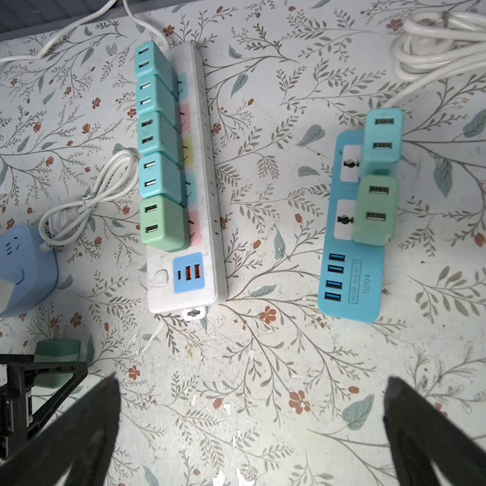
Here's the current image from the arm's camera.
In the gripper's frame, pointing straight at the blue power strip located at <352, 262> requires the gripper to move down.
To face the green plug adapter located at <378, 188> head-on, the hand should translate 92mm right and 29mm up.
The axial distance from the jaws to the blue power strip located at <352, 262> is 134mm.
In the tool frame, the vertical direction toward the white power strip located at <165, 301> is down.
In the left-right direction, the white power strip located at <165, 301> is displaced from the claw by 84mm left.
